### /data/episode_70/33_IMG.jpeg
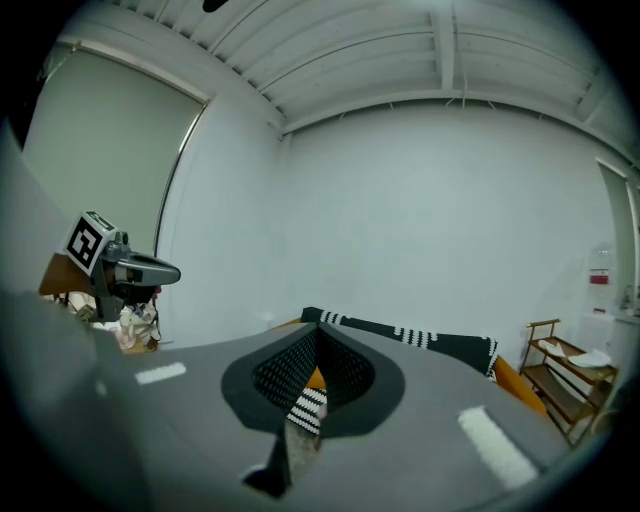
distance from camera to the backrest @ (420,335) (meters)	0.9
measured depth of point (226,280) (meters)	1.3
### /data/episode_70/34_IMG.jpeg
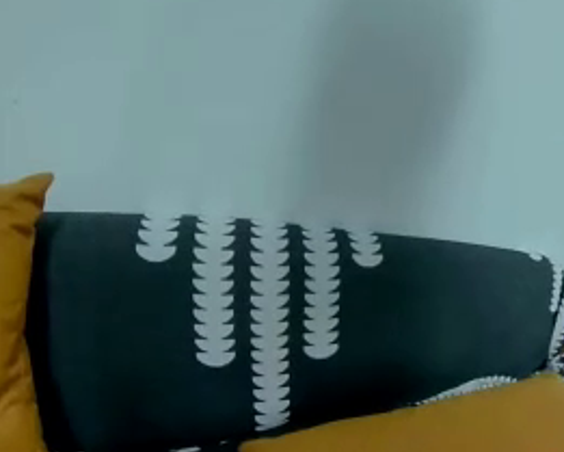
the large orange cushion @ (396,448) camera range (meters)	0.3
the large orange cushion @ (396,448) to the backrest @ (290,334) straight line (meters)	0.2
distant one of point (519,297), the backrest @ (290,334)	point (519,297)
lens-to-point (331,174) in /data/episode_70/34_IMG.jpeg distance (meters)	0.5
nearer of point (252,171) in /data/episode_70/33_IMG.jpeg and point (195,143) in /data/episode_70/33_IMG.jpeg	point (195,143) in /data/episode_70/33_IMG.jpeg
